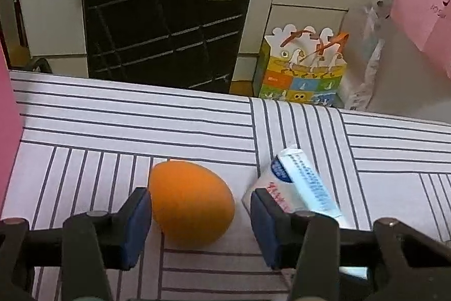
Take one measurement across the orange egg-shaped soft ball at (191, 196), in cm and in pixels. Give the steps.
Physical span ≈ 4.4 cm
Edges: (186, 161), (200, 248)
Span in the image = √((200 − 186)² + (248 − 161)²) = 88 px
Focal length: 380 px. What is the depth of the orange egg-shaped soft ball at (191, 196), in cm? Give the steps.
Distance from the camera = focal length × physical span ÷ span in the image = 380 × 4.4 ÷ 88 = 19.0 cm
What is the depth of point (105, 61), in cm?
81.3
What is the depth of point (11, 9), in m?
1.068
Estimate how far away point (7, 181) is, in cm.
19.7
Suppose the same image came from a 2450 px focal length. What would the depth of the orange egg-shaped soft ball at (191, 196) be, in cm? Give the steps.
Distance from the camera = focal length × physical span ÷ span in the image = 2450 × 4.4 ÷ 88 = 122.5 cm
